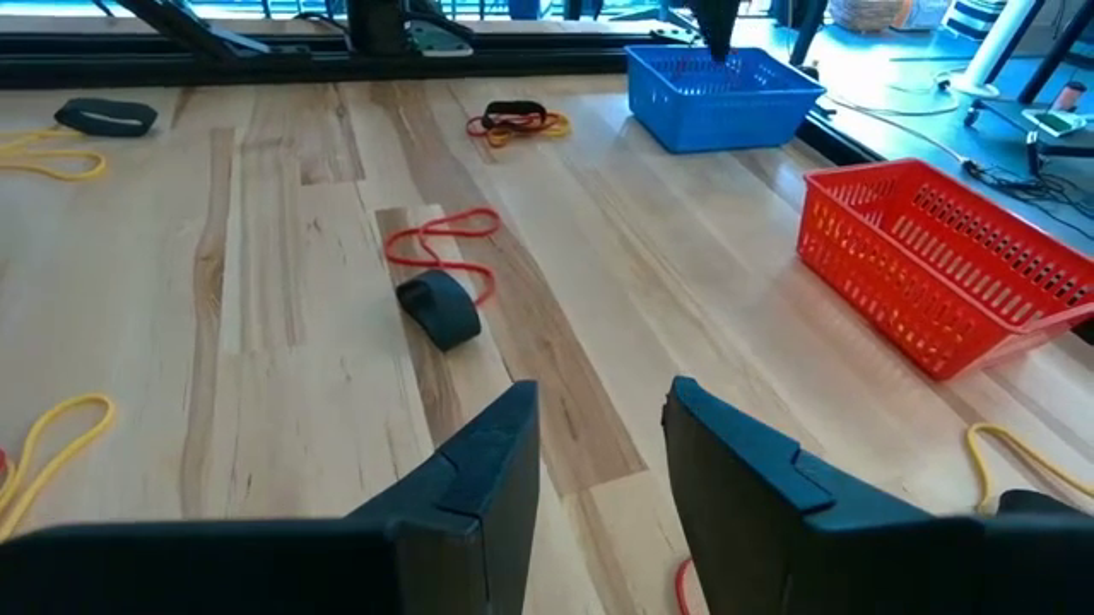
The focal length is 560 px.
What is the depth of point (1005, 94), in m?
3.19
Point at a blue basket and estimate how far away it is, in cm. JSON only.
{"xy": [711, 105], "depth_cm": 45.0}
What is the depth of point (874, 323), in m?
0.34
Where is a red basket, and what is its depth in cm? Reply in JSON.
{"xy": [997, 284], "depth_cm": 35.4}
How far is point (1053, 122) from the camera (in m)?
2.81
